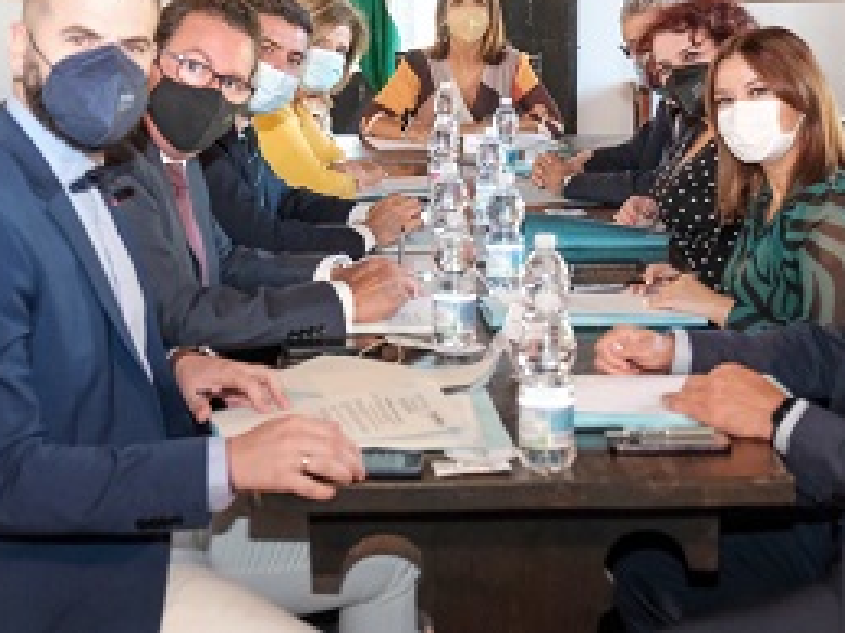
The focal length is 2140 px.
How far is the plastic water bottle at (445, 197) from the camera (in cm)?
542.6
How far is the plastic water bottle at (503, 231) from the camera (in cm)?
485.2
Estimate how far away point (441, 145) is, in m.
7.014
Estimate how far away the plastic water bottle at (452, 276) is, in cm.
409.4
